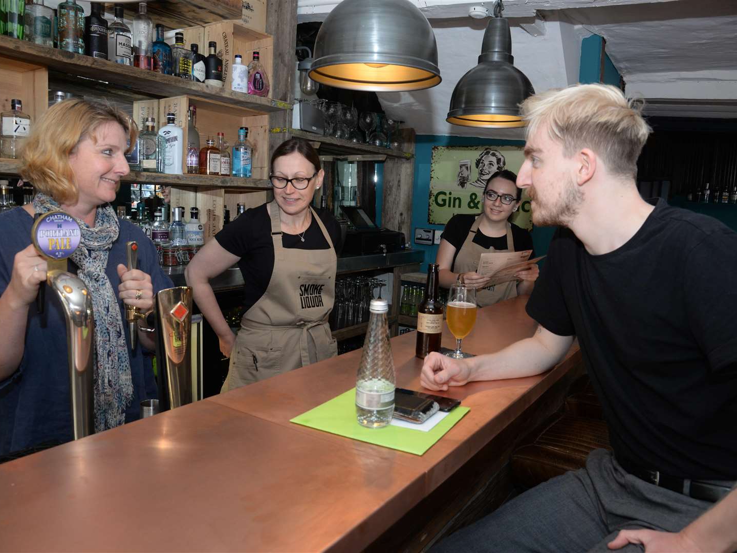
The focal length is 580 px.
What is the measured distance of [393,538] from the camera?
166cm

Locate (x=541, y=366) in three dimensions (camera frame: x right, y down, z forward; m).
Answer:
(0.53, 0.28, 1.78)

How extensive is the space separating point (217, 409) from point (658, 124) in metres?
8.00

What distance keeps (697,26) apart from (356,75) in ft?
10.0

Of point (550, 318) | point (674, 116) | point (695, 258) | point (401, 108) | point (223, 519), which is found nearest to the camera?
point (223, 519)

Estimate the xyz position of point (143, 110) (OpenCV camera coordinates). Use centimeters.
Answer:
(-135, -100, 345)

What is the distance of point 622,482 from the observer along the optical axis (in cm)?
146

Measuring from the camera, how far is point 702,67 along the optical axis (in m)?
4.74

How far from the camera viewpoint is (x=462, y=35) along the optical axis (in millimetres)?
4254

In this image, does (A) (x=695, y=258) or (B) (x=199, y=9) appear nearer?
(A) (x=695, y=258)

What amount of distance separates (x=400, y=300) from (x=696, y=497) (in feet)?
13.1

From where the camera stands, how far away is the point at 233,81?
362cm

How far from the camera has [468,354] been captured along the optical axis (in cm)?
191

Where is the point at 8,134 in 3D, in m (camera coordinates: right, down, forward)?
(-1.61, -0.64, 2.57)

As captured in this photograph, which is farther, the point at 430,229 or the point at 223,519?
the point at 430,229

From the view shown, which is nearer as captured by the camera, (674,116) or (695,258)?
(695,258)

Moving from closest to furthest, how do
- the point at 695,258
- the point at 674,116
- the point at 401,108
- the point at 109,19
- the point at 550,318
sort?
1. the point at 695,258
2. the point at 550,318
3. the point at 109,19
4. the point at 401,108
5. the point at 674,116

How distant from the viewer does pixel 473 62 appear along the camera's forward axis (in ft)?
14.5

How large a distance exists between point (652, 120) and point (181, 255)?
6.42m

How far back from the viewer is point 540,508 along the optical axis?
1.52m

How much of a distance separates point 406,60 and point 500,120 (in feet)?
4.40

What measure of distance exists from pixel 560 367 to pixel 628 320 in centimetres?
54

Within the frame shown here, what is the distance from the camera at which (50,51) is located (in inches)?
101
